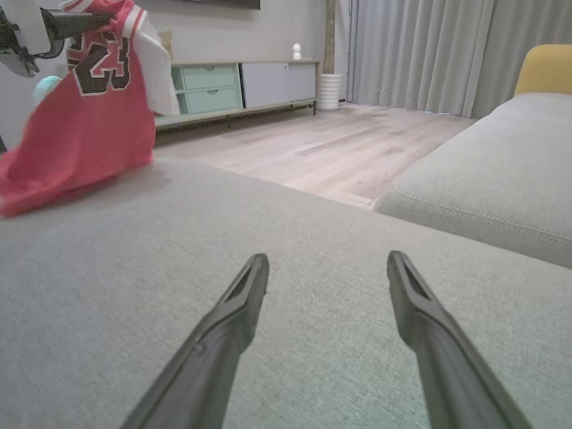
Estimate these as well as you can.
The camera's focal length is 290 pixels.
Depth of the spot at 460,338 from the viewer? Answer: ~6.4 centimeters
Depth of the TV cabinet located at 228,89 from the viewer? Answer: ~229.5 centimeters
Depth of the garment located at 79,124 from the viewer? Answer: ~37.7 centimeters
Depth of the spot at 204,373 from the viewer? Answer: ~6.4 centimeters
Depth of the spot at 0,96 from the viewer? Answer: ~177.4 centimeters
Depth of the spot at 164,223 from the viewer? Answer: ~31.6 centimeters
